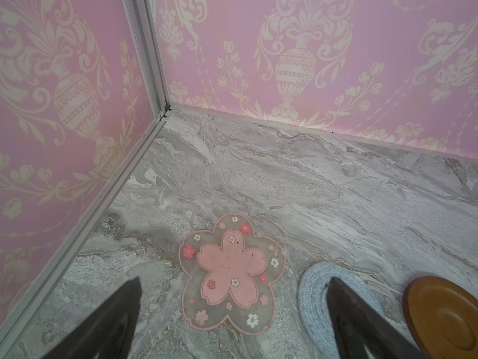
[request] Tell me whether the jaws would still fall short of the pink flower coaster at (233, 263) once pushed 200 millimeters along their axis.
[reply] no
[request] Tell me whether the jaws would still fall short of the blue-grey woven round coaster at (318, 276) once pushed 200 millimeters along their axis.
[reply] no
[request] Tell me whether the jaws would still fall short of the brown disc at (455, 329) once pushed 170 millimeters along their axis.
[reply] no
[request] Is the blue-grey woven round coaster at (318, 276) leftward or rightward of the gripper?
[reply] right
[request] Is the brown disc at (455, 329) on the gripper's right or left side?
[reply] right
[request] How far do I shift left or right to line up with the pink flower coaster at (233, 263)? Give it in mm. Leave out the unit. Use signs: + is left.
[reply] -2
